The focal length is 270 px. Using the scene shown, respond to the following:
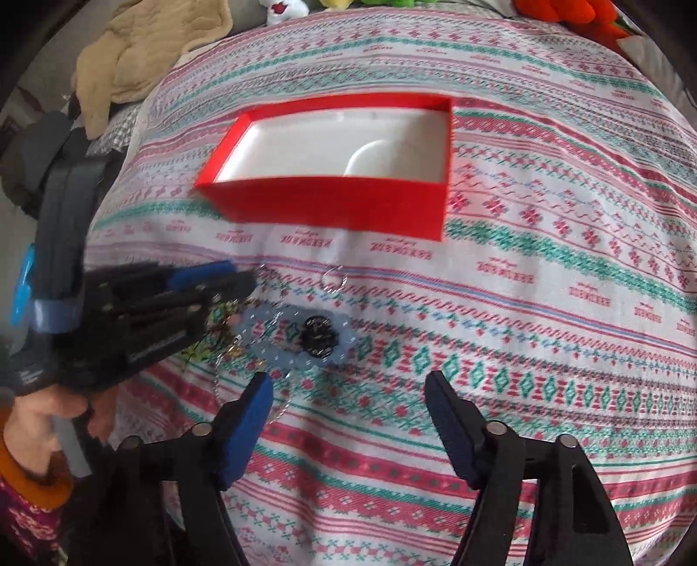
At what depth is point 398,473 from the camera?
12.9 centimetres

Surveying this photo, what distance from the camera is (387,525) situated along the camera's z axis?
12.2cm

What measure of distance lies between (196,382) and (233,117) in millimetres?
308

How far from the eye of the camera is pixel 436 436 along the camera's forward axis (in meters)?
0.132

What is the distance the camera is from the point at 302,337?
17.4 centimetres

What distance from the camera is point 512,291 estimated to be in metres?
0.149

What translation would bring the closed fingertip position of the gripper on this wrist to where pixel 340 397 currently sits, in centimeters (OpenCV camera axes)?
(-0.7, 1.8, 2.5)

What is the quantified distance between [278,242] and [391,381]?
131mm

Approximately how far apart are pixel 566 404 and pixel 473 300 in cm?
9.6

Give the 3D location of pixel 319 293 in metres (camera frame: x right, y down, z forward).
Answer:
(-0.020, -0.008, 0.181)

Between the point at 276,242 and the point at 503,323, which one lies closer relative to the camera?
the point at 503,323

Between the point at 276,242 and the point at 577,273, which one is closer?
the point at 577,273

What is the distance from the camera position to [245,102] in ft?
0.818

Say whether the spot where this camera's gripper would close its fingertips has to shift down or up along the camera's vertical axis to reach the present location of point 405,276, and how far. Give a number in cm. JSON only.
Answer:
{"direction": "up", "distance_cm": 5.5}

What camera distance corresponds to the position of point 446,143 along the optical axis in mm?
137

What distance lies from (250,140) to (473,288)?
8.44 inches

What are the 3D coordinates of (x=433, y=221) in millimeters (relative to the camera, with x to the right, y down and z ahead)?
(50, -50, 148)

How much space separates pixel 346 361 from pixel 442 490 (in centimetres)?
10.0

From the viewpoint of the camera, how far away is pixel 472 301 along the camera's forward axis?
0.153 metres

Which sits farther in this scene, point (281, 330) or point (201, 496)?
point (281, 330)

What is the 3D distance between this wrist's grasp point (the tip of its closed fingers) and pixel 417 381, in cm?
4.2

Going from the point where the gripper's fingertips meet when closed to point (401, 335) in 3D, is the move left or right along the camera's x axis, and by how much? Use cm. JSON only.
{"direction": "right", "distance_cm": 3.0}

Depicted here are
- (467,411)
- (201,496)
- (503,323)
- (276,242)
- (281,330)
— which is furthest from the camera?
(276,242)

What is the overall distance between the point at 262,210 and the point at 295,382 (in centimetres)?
12.6

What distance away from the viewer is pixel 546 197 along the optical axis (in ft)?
0.503

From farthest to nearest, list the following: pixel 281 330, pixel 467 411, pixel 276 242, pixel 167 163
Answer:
pixel 167 163 > pixel 276 242 > pixel 281 330 > pixel 467 411

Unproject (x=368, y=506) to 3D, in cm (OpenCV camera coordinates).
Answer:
(1.1, 11.9, 12.7)
